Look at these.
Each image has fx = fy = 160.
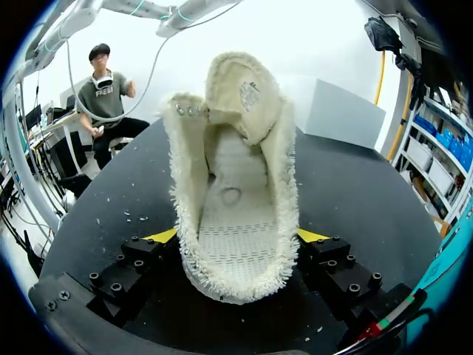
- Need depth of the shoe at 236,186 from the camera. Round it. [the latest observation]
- 15 centimetres
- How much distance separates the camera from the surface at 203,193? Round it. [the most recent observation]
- 14 centimetres
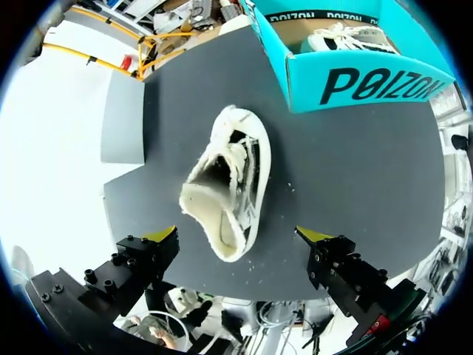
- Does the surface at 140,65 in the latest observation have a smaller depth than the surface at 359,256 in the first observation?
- Nope
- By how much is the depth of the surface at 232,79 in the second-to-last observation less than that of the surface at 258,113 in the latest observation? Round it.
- 14 centimetres
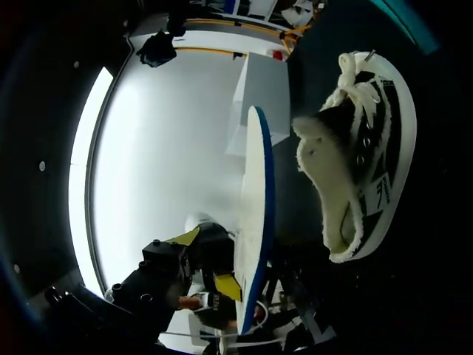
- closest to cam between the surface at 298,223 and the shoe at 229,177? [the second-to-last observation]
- The shoe at 229,177
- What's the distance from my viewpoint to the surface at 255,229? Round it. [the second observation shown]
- 25 centimetres
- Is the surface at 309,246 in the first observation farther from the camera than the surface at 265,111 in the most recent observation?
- Nope
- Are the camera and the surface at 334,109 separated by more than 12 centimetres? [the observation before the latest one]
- Yep
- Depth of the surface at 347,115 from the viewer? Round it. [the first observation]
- 31 centimetres
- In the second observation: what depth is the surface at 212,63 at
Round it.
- 30 centimetres
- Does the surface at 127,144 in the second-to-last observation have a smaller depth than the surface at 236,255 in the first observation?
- Nope
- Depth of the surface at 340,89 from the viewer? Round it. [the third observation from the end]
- 27 centimetres
